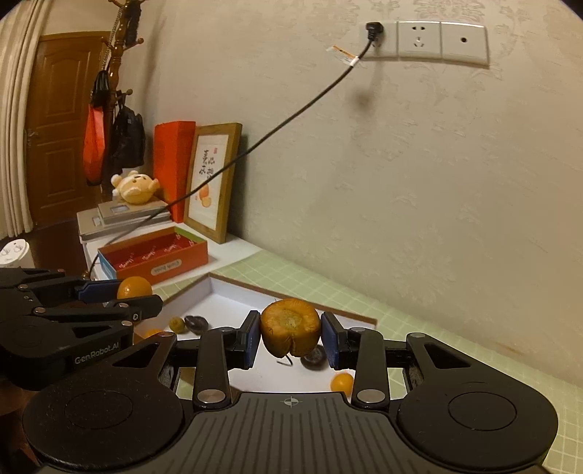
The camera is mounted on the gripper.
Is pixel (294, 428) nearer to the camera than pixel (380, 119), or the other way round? pixel (294, 428)
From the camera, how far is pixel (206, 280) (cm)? 51.7 centimeters
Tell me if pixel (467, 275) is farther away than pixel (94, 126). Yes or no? no
